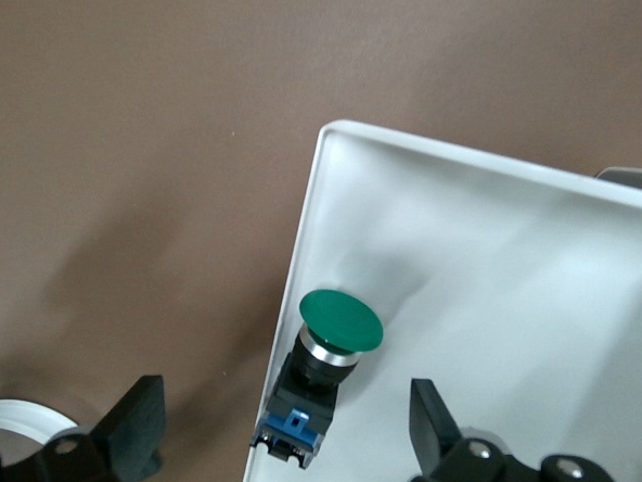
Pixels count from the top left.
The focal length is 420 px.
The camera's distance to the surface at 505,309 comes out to 208 millimeters.
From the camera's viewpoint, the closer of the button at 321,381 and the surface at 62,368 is the button at 321,381.
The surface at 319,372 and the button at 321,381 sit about 6 millimeters from each other.
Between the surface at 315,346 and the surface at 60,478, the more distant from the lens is the surface at 315,346.
